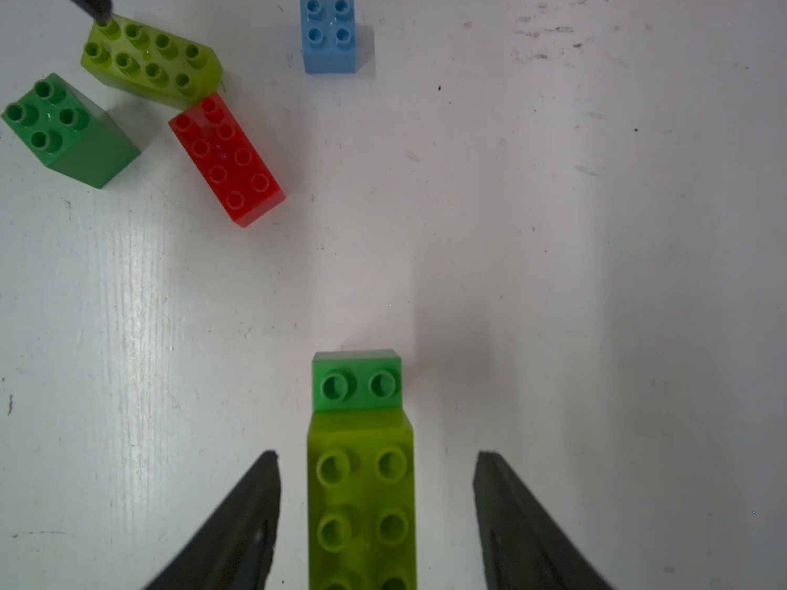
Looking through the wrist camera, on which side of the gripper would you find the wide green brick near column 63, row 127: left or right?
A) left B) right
A) left

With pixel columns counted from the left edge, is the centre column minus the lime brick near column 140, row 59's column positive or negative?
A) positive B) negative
A) positive

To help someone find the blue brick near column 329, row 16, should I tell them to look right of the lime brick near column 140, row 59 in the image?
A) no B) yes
B) yes

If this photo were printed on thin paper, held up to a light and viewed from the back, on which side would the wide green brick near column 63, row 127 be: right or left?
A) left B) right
B) right

